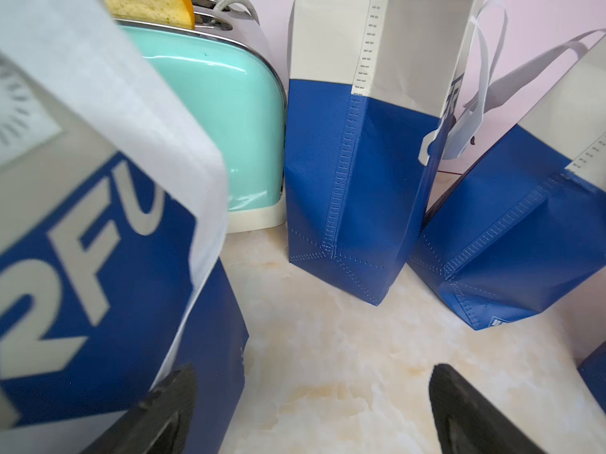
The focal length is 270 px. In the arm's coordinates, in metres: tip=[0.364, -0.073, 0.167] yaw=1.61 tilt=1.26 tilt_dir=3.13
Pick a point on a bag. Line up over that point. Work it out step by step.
Bag: at (577, 185)
Spot straight below the gripper: (277, 453)
Error right in the image: about 0.191 m
Error up in the image: about 0.126 m
Image right, in the arm's axes = (cos(yaw), sin(yaw)) = (cos(1.61), sin(1.61)) = (-0.039, 0.999)
Image up, in the arm's axes = (-sin(yaw), cos(yaw)) = (-0.999, -0.039)
Move = error right * image right + error up * image up = 0.191 * (-0.039, 0.999) + 0.126 * (-0.999, -0.039) = (-0.133, 0.186) m
New position = tip + move = (0.364, -0.073) + (-0.133, 0.186) = (0.231, 0.113) m
Length of the move = sqrt((-0.133)^2 + 0.186^2) = 0.229 m
Lined up before the move (within 0.02 m)? 0.229 >= 0.02, so no
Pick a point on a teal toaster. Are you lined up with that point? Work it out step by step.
Teal toaster: at (220, 75)
Spot straight below the gripper: (277, 453)
Error right in the image: about -0.074 m
Error up in the image: about 0.195 m
Image right, in the arm's axes = (cos(yaw), sin(yaw)) = (cos(1.61), sin(1.61)) = (-0.039, 0.999)
Image up, in the arm's axes = (-sin(yaw), cos(yaw)) = (-0.999, -0.039)
Move = error right * image right + error up * image up = -0.074 * (-0.039, 0.999) + 0.195 * (-0.999, -0.039) = (-0.192, -0.082) m
New position = tip + move = (0.364, -0.073) + (-0.192, -0.082) = (0.172, -0.155) m
Length of the move = sqrt((-0.192)^2 + (-0.082)^2) = 0.209 m
Lined up (within 0.02 m)? 0.209 >= 0.02, so no
